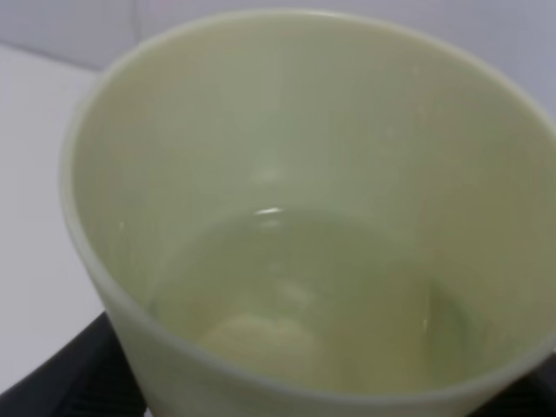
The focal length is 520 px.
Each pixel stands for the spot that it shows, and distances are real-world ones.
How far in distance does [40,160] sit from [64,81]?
0.157 meters

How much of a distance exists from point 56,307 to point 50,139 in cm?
22.7

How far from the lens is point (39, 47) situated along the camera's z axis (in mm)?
699

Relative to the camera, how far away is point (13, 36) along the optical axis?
0.724 meters

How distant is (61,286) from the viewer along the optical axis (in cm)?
37.8

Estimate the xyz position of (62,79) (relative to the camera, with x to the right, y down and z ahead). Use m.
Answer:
(-0.250, -0.155, 0.617)

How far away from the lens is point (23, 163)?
1.618 ft

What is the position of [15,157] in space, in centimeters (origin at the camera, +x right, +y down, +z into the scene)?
(-24.7, -5.1, 50.0)

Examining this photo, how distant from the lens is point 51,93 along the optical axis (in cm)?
59.8

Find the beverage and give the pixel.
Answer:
[295, 294]

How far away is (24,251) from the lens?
0.403m

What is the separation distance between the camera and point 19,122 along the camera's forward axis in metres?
0.550

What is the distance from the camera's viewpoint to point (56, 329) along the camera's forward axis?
0.351 meters
